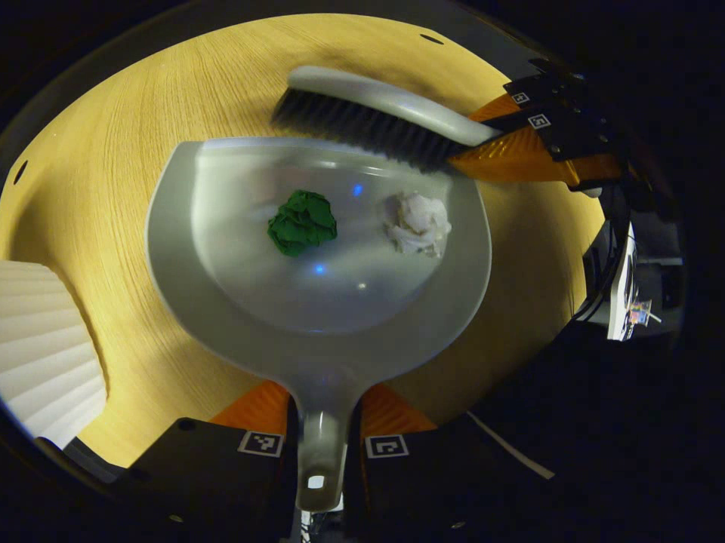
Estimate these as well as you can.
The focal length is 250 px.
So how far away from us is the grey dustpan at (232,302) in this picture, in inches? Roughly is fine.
5
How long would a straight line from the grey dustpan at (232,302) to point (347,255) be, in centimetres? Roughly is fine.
8
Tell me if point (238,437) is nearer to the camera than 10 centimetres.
Yes.
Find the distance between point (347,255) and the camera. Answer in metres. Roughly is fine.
0.16
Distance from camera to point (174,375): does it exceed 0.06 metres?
Yes.
